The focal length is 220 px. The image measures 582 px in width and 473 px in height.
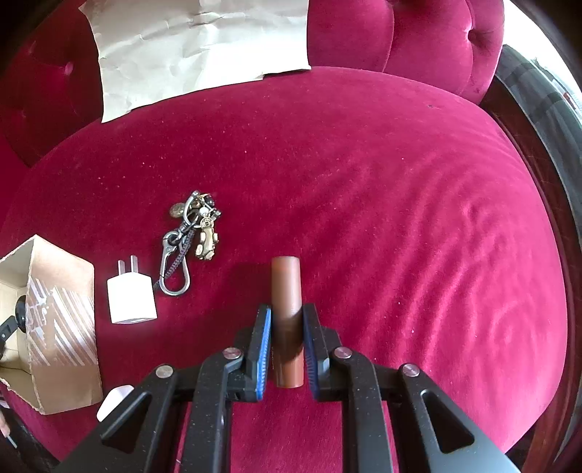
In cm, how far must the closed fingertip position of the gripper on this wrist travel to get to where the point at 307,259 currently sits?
3.2

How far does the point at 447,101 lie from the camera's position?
0.211 m

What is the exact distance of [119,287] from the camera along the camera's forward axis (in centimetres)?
11.2

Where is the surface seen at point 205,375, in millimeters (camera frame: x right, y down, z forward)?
(-28, 44, 63)

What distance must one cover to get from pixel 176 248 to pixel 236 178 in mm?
70

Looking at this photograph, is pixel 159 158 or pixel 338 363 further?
pixel 159 158

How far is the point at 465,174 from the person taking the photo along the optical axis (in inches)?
6.50

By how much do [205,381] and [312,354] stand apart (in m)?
0.042

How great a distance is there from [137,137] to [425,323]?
0.319 m

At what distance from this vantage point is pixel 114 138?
7.18 inches

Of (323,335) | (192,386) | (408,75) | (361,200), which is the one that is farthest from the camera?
(408,75)

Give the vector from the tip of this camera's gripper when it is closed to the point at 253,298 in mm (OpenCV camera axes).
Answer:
(-23, -4, 5)

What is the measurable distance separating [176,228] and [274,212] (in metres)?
0.073

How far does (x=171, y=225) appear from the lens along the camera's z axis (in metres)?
0.150

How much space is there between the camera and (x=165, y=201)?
0.513 ft

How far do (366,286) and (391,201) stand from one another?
0.070 metres

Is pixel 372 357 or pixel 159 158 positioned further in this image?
pixel 159 158

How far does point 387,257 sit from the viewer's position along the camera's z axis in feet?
0.463

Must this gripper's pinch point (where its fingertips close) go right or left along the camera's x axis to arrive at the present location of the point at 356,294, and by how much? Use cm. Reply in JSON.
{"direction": "right", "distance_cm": 4.2}

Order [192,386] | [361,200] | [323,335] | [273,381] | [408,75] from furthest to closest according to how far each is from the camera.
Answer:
[408,75], [361,200], [273,381], [323,335], [192,386]

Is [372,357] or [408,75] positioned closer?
[372,357]

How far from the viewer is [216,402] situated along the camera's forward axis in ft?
0.168

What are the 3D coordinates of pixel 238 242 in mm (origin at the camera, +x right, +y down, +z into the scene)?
(-34, -3, 146)

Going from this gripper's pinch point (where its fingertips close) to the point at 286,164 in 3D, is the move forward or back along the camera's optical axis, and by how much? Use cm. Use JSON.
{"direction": "forward", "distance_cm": 3.7}

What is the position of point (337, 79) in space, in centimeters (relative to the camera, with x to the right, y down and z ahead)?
(5.9, -20.3, 20.9)

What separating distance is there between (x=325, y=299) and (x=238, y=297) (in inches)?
2.14

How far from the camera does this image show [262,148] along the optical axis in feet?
0.564
